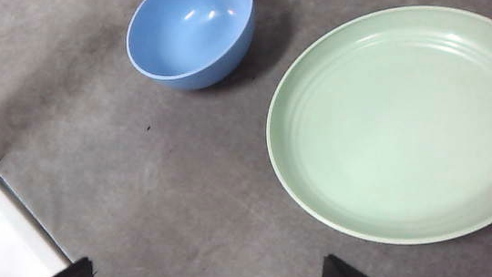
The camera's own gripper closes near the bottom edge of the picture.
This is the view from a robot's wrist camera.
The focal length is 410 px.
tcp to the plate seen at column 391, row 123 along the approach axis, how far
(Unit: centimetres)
The plate seen at column 391, row 123 is 22.1 centimetres ahead.

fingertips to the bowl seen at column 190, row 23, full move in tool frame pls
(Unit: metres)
The gripper should go 0.019 metres to the left, 0.060 metres up and 0.382 metres forward.

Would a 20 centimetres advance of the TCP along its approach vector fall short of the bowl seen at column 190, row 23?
yes

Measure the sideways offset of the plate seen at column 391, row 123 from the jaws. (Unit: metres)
Close to 0.148 metres to the right.

